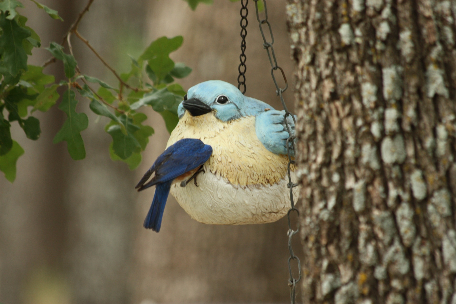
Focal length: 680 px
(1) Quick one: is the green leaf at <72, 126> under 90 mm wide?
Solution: yes
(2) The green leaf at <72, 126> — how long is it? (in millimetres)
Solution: 88 mm
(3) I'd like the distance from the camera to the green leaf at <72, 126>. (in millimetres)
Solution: 846 mm
